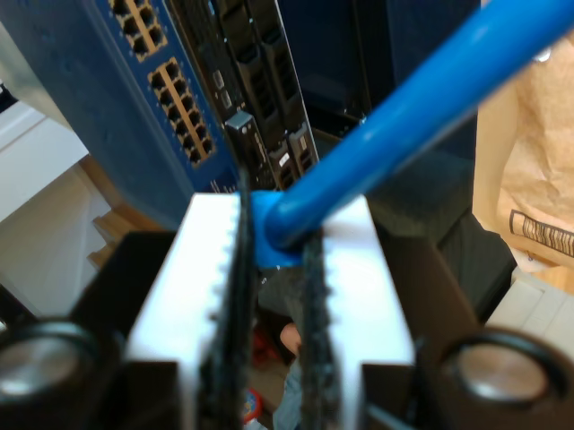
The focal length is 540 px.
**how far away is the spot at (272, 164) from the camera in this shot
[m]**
0.495 meters

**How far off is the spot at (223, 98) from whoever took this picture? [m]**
0.433 meters

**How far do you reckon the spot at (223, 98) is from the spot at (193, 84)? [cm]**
2.8 centimeters

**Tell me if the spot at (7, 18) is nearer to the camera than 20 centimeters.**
no

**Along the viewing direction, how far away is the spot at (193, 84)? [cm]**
41.5 centimeters

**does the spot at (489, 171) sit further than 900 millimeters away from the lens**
no

